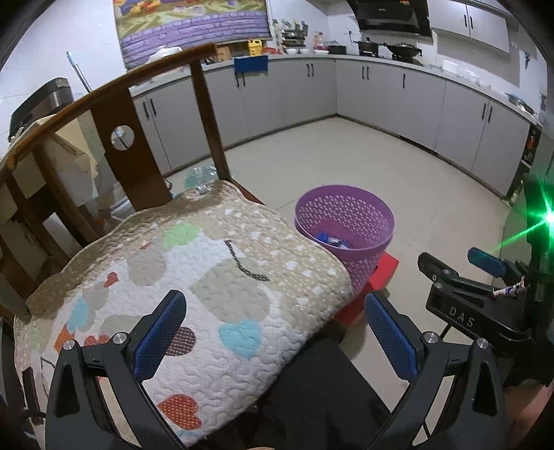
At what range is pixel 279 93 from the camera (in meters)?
1.65

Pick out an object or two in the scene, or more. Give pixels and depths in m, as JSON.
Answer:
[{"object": "wooden chair", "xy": [114, 128], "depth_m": 0.293}, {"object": "quilted cushion", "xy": [194, 287], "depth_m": 0.309}]

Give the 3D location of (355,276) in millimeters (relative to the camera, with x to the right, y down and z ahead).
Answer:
(155, 90, 385)

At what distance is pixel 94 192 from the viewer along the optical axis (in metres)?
0.36

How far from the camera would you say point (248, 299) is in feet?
0.94

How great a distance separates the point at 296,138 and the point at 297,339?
1782 millimetres

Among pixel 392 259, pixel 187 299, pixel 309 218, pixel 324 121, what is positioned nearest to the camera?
pixel 187 299

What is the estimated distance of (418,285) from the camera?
0.69 meters

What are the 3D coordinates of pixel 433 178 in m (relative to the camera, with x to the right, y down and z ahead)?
(1.129, -0.371, 1.184)

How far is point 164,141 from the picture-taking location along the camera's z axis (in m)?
1.35

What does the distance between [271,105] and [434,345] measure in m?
2.01

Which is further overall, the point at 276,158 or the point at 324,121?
the point at 324,121

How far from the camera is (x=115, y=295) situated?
0.30m

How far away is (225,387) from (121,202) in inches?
35.22

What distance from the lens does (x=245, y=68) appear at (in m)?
1.32

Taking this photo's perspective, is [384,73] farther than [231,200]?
Yes

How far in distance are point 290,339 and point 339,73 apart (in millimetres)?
2448

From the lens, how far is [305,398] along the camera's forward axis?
0.614 feet
